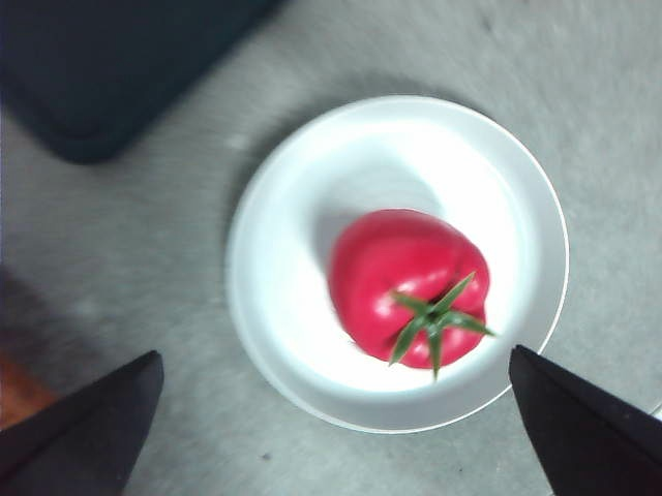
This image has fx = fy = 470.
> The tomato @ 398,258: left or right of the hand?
right
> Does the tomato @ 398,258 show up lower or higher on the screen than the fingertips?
higher
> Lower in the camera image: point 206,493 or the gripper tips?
point 206,493
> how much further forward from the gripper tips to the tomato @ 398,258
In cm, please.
9 cm
